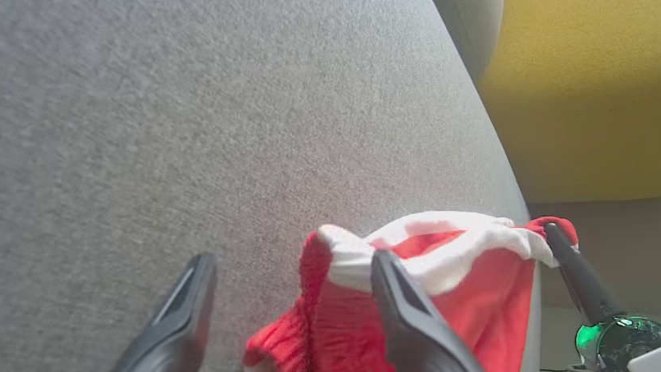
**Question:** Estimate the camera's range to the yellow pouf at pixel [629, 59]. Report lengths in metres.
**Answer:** 0.560

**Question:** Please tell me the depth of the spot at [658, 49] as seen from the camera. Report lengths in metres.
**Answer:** 0.548

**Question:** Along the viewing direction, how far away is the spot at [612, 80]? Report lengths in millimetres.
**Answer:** 559

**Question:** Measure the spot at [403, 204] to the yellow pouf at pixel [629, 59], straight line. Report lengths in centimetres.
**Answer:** 53.5

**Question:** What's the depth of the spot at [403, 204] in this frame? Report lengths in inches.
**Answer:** 8.2

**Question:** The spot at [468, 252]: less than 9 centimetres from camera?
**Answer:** No

